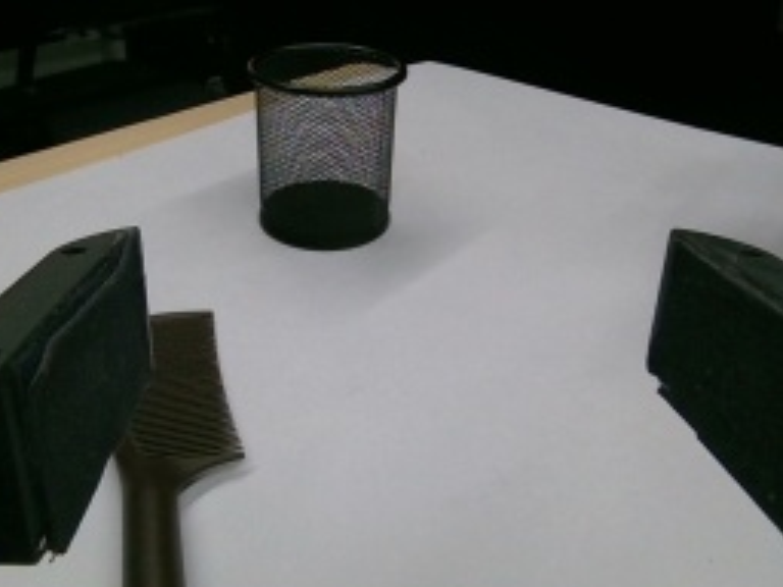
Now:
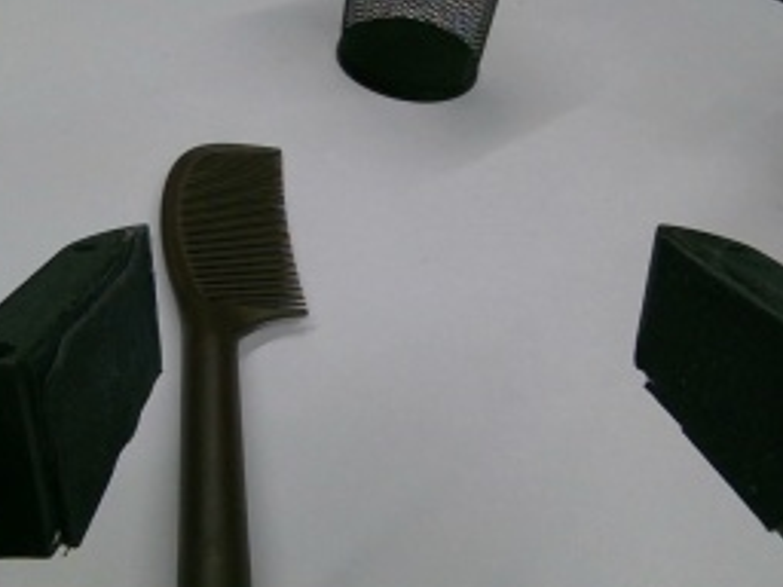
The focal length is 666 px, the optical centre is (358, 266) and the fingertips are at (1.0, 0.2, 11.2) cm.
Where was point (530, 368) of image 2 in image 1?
[469, 475]
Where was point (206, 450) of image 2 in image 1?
out of view
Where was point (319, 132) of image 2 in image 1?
[249, 291]
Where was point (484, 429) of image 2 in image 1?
[430, 541]
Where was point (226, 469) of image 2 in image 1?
out of view
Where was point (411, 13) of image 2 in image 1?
[319, 177]
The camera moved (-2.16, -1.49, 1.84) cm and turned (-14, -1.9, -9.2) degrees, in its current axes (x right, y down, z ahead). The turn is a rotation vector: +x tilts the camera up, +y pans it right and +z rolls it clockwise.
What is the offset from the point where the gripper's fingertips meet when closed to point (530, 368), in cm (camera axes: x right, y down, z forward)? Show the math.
In image 1: (469, 475)
Lens distortion: small
Without the rotation = (469, 475) rotated by (14, 1.9, 9.2) degrees = (465, 323)
Disparity in x = 465 - 530 = -65 px
Pixels from centre = 465 - 358 = 107 px
Depth = (focal length * move right - pixels from centre * move ahead) / disparity = (666 * (-2.16) - 107 * 1.84) / (-65) = (-1438.56 - 196.88) / (-65) = -1635.44 / (-65) = 25.2 cm
Right of the camera = (x - centre x) * depth / focal length = (530 - 358) * 25.2 / 666 = 6.5 cm
Down from the camera = (y - centre y) * depth / focal length = (368 - 266) * 25.2 / 666 = 3.9 cm
Offset = (right, down, depth) - fingertips = (6.5, 3.9, 25.2) - (1.0, 0.2, 11.2) = (5.5, 3.7, 14.0) cm
Would closing now pinch that exact spot? no
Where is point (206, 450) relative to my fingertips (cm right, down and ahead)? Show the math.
In image 1: out of view, so can't triangulate
Depth ~ 19.1 cm
Right of the camera = (x - centre x) * depth / focal length = (206 - 358) * 19.1 / 666 = -4.4 cm
Down from the camera = (y - centre y) * depth / focal length = (450 - 266) * 19.1 / 666 = 5.3 cm
Offset = (right, down, depth) - fingertips = (-4.4, 5.3, 19.1) - (1.0, 0.2, 11.2) = (-5.4, 5.1, 7.9) cm
Would closing now pinch that exact spot? no
